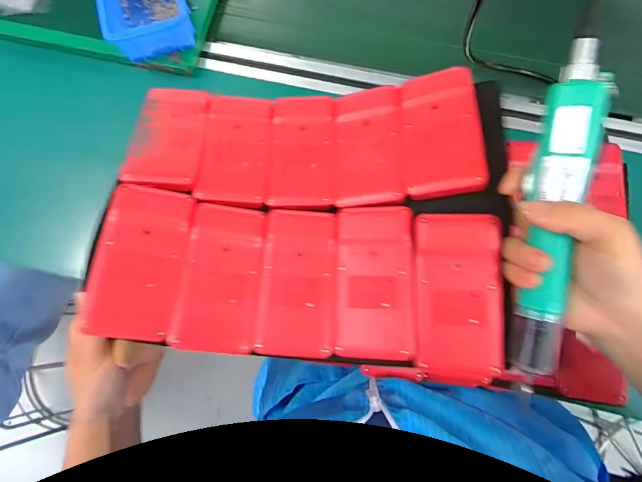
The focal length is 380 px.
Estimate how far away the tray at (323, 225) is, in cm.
31.5
